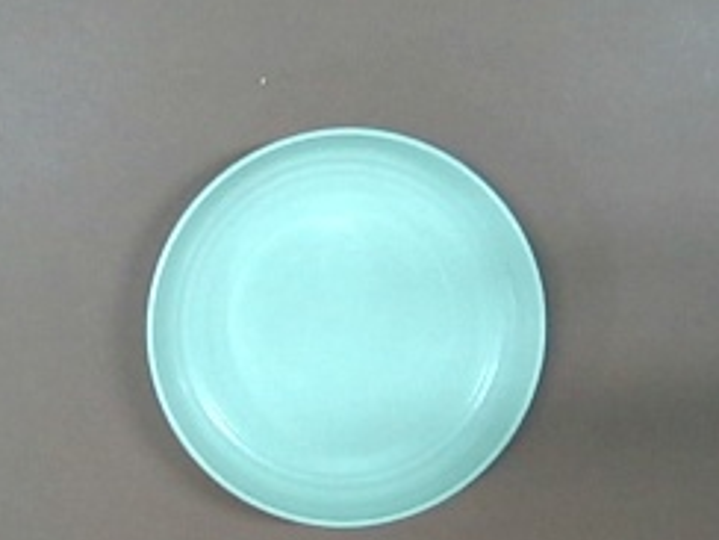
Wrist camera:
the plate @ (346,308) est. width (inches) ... 7.2
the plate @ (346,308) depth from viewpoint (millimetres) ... 541
